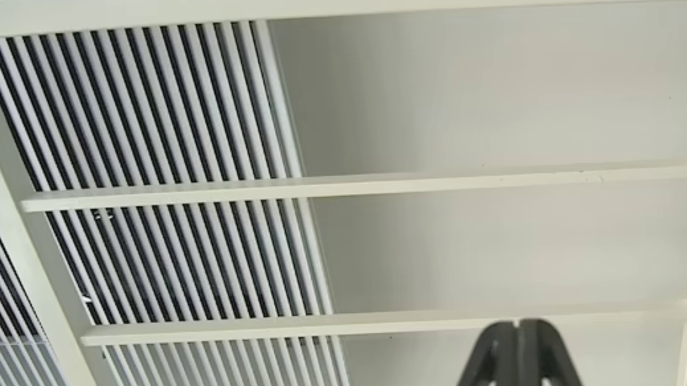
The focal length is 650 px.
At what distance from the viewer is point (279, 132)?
856mm

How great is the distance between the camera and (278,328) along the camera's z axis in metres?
0.880

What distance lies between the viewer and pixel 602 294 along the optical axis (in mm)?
1020

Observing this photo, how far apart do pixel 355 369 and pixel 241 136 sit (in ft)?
1.565

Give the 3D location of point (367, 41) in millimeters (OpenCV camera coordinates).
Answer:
(38, -211, 967)

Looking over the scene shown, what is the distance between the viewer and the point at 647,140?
36.17 inches

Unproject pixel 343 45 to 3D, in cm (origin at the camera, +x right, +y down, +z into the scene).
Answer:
(0.5, -20.6, 97.8)

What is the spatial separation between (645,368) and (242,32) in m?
0.815

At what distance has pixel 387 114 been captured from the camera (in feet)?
3.278

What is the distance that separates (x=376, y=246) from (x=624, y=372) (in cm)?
48.4

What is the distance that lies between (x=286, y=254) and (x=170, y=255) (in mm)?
157

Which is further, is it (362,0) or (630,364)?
(630,364)

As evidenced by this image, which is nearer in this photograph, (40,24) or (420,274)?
(40,24)

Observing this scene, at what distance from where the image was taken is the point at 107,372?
974 millimetres

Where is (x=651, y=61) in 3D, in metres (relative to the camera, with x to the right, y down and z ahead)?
(0.432, -0.192, 0.880)

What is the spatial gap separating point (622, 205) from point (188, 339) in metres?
0.664

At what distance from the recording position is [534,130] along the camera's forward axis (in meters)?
0.955

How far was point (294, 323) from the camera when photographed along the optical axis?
0.879 meters

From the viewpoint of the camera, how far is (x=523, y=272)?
3.412ft

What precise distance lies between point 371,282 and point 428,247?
11.9cm
